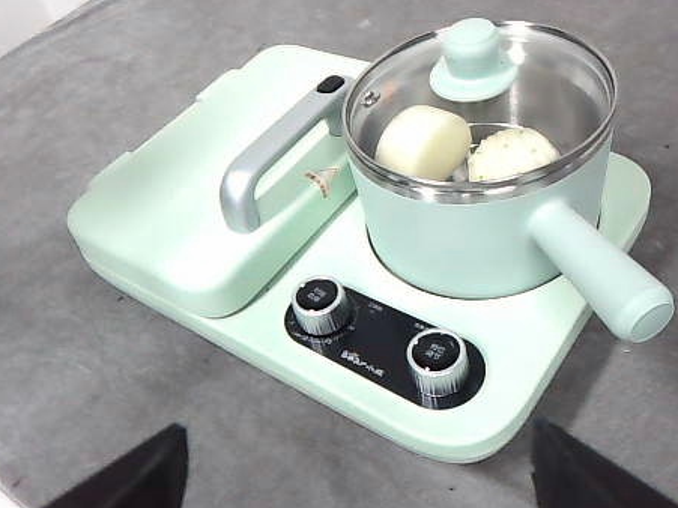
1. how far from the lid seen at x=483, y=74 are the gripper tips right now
296 millimeters.
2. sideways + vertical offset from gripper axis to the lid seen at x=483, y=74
Right 69 millimeters and up 44 millimeters.
